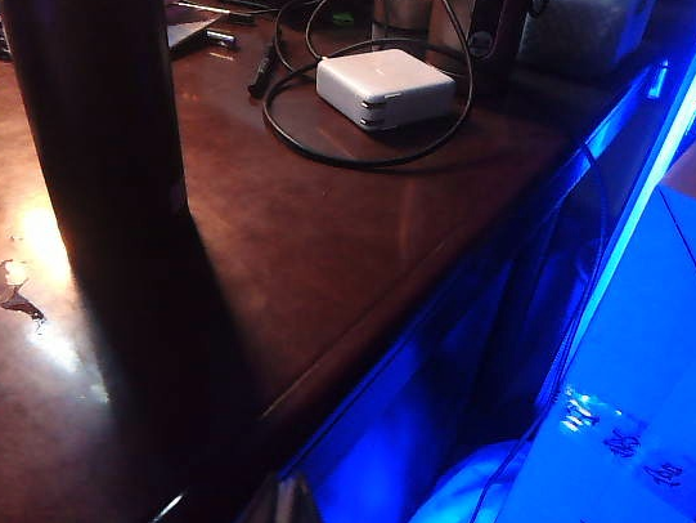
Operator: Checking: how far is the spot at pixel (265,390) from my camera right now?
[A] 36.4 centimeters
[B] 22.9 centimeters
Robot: [B] 22.9 centimeters
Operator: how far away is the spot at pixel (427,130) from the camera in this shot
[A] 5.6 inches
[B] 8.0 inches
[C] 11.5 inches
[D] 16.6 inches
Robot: [D] 16.6 inches
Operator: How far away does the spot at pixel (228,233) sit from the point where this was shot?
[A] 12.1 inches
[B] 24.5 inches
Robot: [A] 12.1 inches
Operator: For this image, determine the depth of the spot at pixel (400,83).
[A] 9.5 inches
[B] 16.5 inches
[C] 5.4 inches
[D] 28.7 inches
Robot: [B] 16.5 inches
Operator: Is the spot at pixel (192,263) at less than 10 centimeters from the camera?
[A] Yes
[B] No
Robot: [B] No
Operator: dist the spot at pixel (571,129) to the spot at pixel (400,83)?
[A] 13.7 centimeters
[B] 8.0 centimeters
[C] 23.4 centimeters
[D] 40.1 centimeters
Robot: [A] 13.7 centimeters
